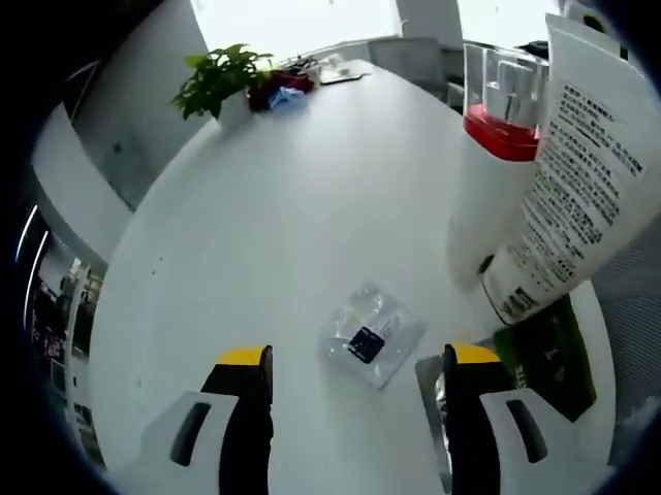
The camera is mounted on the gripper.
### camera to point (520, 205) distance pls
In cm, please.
Close to 7.5 centimeters.

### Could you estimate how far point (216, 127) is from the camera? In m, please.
It's roughly 0.775 meters from the lens.

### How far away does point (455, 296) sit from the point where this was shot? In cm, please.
Around 16.0 centimeters.

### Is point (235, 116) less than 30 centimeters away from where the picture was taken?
No.

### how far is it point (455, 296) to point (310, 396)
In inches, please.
Best guess: 5.5 inches.

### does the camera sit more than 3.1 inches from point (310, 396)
Yes.

